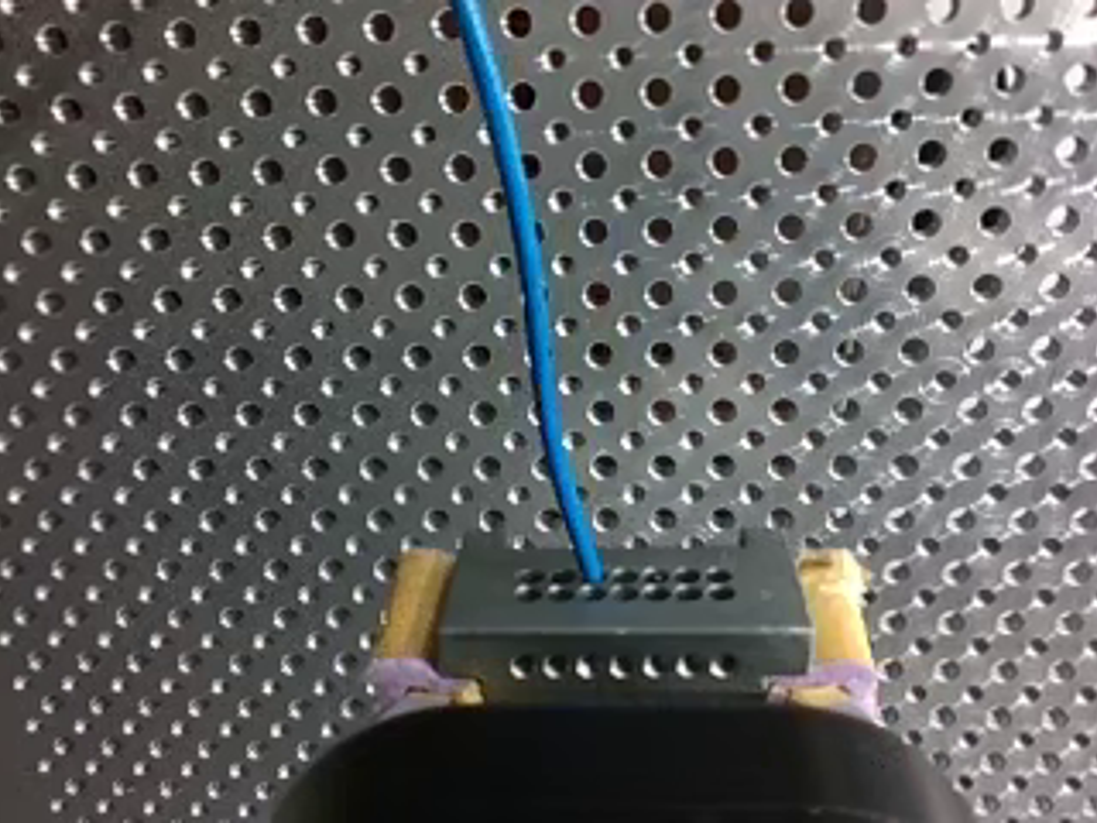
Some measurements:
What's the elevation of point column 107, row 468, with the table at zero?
~0.0 cm.

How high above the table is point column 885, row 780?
~25.3 cm.

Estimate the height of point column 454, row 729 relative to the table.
~25.1 cm.

